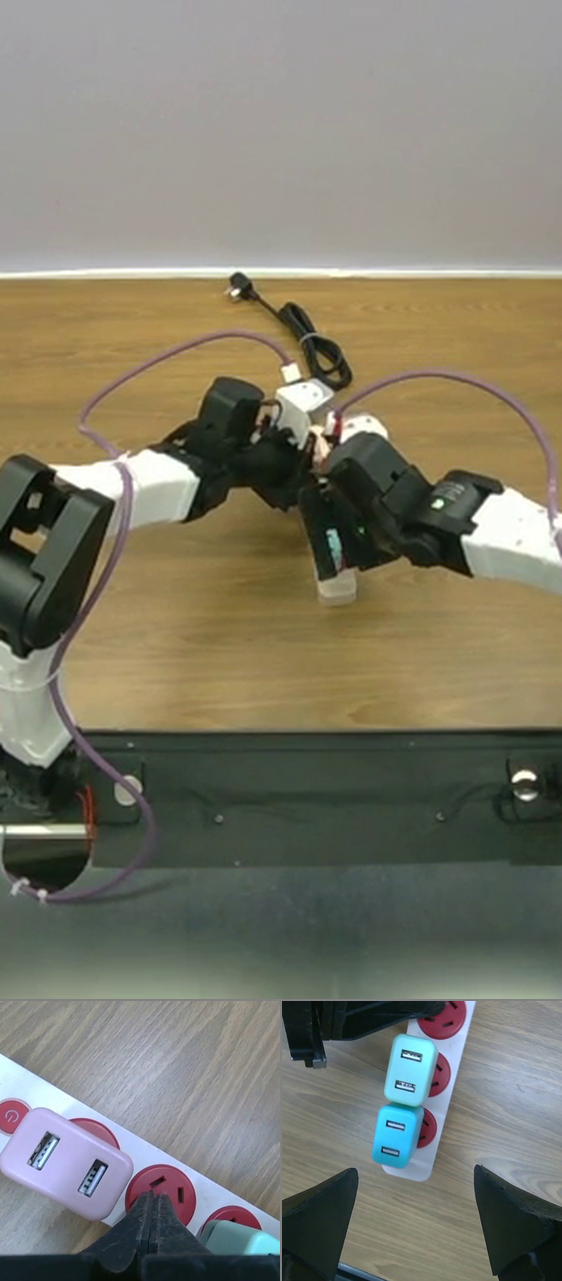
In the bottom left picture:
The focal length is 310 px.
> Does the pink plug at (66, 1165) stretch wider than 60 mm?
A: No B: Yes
A
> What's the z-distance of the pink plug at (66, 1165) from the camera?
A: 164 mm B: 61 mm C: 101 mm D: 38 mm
C
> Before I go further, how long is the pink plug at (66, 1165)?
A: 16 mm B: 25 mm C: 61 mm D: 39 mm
D
